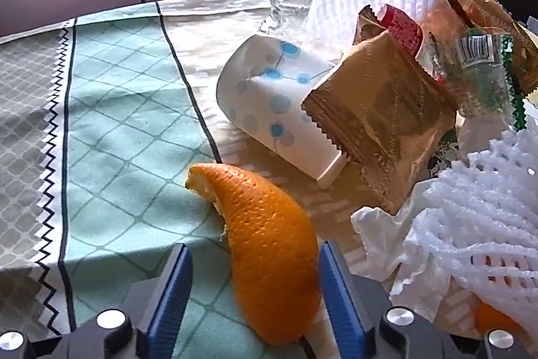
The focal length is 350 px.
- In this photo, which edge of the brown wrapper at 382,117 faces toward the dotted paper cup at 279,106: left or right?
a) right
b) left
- b)
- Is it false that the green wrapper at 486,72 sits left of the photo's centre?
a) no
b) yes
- b)
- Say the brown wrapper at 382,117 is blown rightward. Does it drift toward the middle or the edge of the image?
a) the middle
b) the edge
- b)
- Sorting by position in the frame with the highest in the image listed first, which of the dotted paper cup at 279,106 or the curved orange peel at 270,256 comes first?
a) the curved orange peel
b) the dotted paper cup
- b)
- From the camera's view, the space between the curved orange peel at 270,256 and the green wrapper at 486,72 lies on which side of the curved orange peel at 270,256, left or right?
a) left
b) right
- b)
